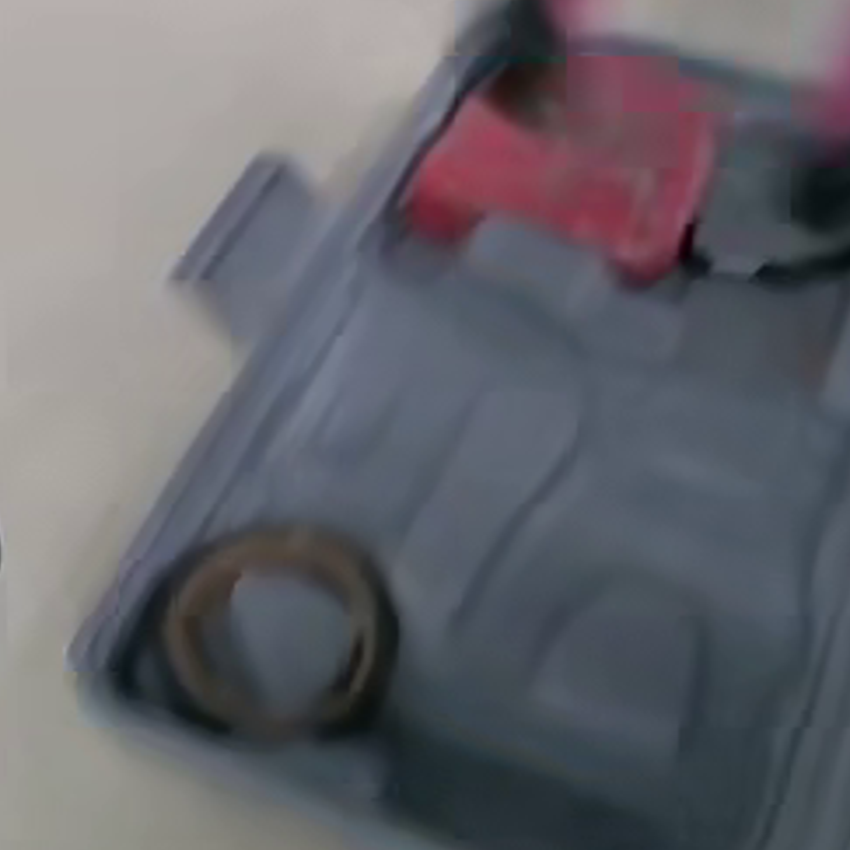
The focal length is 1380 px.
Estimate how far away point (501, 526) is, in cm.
25.6
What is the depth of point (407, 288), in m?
0.294
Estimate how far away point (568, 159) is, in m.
0.297
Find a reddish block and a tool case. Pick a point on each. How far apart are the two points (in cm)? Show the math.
Reddish block: at (610, 169), depth ≈ 29.5 cm
Tool case: at (680, 711), depth ≈ 23.4 cm
Offset in the image plane ≈ 10.5 cm
Depth offset = 29.5 - 23.4 = 6.1 cm
Total distance = sqrt(offset in the image plane^2 + depth offset^2) = sqrt(10.5^2 + 6.1^2) = 12.1 cm
